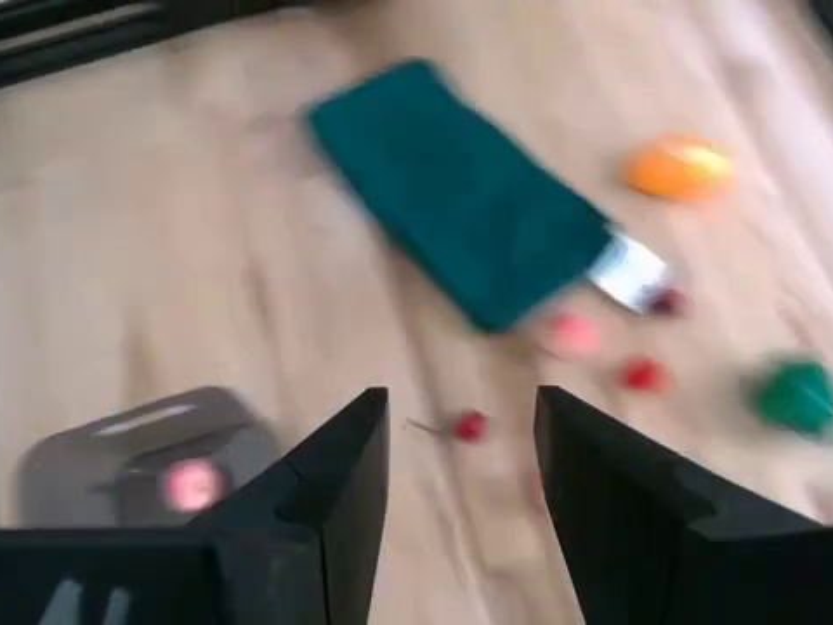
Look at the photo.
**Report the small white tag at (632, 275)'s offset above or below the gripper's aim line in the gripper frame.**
down: 63 mm

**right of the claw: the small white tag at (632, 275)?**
yes

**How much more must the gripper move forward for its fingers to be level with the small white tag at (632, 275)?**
301 mm

